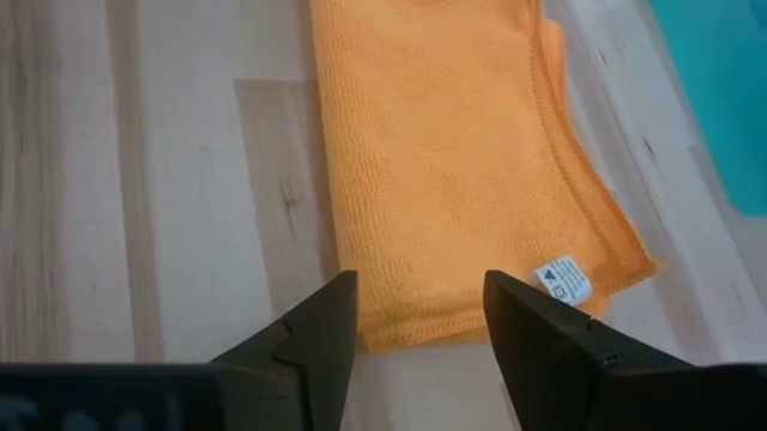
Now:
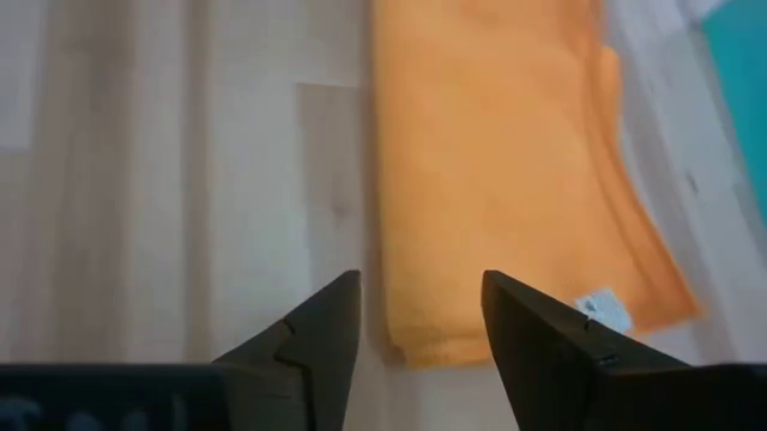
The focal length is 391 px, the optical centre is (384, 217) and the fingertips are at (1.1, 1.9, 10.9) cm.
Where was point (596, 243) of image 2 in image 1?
[553, 211]
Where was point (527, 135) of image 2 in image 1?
[478, 113]
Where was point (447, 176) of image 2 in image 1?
[398, 160]
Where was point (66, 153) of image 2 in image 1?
out of view
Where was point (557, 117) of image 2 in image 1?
[507, 93]
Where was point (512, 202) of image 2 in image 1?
[466, 180]
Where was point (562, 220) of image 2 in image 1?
[518, 193]
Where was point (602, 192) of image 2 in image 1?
[557, 163]
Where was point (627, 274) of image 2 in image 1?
[585, 241]
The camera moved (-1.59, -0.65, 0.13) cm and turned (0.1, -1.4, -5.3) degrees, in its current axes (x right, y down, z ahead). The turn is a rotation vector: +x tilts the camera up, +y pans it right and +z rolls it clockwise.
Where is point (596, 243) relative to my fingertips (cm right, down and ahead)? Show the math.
Same point in image 1: (553, 211)
Lens distortion: small
Corrected for the turn = (553, 211) rotated by (-0.1, 1.4, 5.3) degrees = (564, 228)
Disparity in x = 564 - 596 = -32 px
Pixels from centre = 564 - 384 = 180 px
Depth = (focal length × move right - pixels from centre × move ahead) / disparity = (391 × (-1.59) - 180 × 0.13) / (-32) = (-621.69 - 23.4) / (-32) = -645.09 / (-32) = 20.2 cm
Right of the camera = (x - centre x) × depth / focal length = (596 - 384) × 20.2 / 391 = 11.0 cm
Down from the camera = (y - centre y) × depth / focal length = (243 - 217) × 20.2 / 391 = 1.3 cm
From the fingertips = (right, down, depth) - fingertips = (11.0, 1.3, 20.2) - (1.1, 1.9, 10.9) = (9.9, -0.6, 9.3) cm
Between the fingers? no
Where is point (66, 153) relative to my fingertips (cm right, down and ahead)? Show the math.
Same point in image 1: out of view, so can't triangulate
Depth ≈ 12.4 cm
Right of the camera = (x - centre x) × depth / focal length = (66 - 384) × 12.4 / 391 = -10.1 cm
Down from the camera = (y - centre y) × depth / focal length = (153 - 217) × 12.4 / 391 = -2.0 cm
From the fingertips = (right, down, depth) - fingertips = (-10.1, -2.0, 12.4) - (1.1, 1.9, 10.9) = (-11.2, -3.9, 1.5) cm
Between the fingers? no
